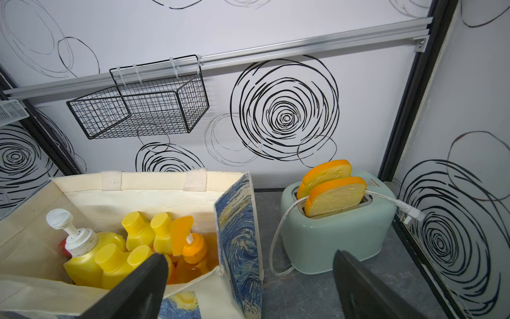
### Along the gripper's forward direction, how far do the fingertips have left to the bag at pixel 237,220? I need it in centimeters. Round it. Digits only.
14

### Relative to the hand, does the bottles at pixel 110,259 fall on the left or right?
left

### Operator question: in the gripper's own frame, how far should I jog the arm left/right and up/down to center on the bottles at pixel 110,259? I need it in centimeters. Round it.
19 to the left; 14 down

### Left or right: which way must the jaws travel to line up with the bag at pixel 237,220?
left

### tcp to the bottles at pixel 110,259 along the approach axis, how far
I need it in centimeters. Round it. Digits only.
10

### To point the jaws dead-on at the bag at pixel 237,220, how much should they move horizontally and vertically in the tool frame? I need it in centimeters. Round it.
2 to the left; 11 down

